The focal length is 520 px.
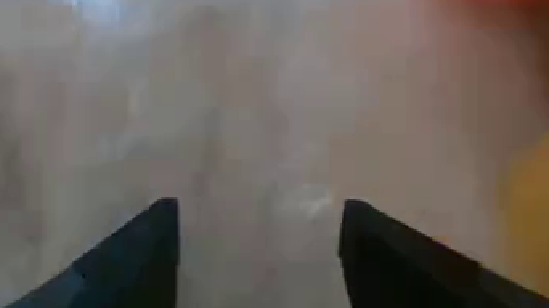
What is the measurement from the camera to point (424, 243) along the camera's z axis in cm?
8.6

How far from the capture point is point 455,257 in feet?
0.269

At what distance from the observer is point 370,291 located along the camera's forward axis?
9.3cm

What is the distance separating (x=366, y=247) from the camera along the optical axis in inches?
3.71
